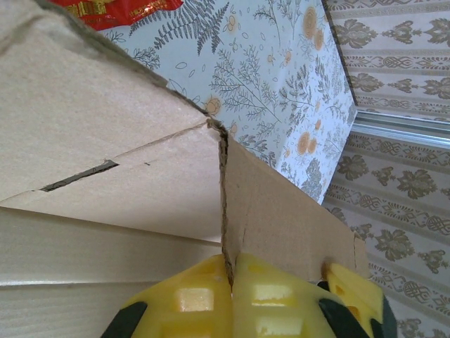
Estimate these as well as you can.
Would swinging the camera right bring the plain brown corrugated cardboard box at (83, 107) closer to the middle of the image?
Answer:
no
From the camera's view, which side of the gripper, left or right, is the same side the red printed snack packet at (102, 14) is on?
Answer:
left
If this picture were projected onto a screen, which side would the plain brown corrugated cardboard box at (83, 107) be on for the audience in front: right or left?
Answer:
left
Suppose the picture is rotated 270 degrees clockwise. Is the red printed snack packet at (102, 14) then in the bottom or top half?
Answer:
bottom
